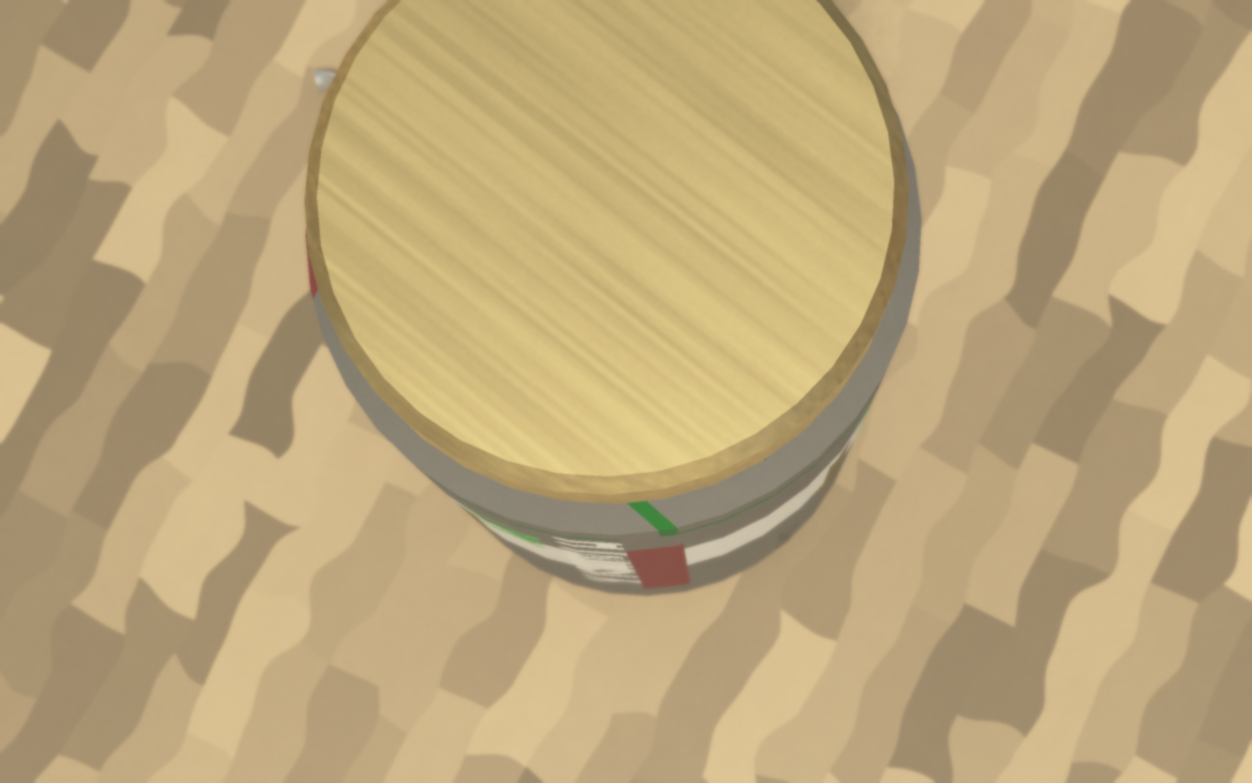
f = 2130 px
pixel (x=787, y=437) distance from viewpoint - 0.27 m
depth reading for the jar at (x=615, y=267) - 0.26 m
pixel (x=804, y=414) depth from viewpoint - 0.26 m
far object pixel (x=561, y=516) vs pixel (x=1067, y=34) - pixel (x=1067, y=34)
